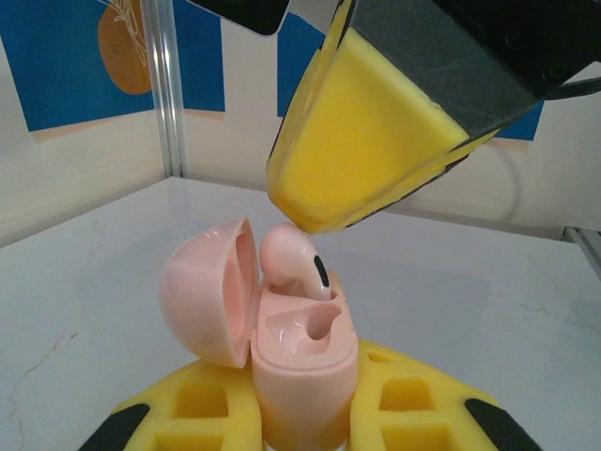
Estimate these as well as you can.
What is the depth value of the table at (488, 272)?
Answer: 17.4in, roughly.
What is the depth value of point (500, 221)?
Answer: 23.7in, roughly.
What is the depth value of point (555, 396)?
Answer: 11.1in, roughly.
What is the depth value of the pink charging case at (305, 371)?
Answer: 2.4in, roughly.
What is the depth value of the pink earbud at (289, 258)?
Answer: 3.1in, roughly.
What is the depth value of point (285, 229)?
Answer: 3.3in, roughly.
